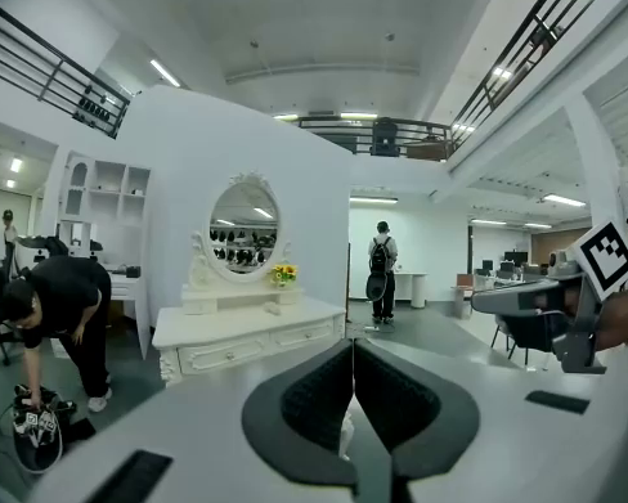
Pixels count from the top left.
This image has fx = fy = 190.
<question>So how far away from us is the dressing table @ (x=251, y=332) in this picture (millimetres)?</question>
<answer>The camera is 831 millimetres from the dressing table @ (x=251, y=332).</answer>
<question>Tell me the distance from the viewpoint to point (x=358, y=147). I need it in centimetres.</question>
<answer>Maybe 327.9 centimetres.</answer>
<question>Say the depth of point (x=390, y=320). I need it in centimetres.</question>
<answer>The camera is 300.8 centimetres from point (x=390, y=320).</answer>
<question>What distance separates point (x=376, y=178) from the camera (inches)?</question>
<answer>I'd estimate 122.5 inches.</answer>
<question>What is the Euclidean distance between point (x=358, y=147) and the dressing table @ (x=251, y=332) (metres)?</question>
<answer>3.525 metres</answer>
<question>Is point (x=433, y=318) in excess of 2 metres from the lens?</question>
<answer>Yes.</answer>
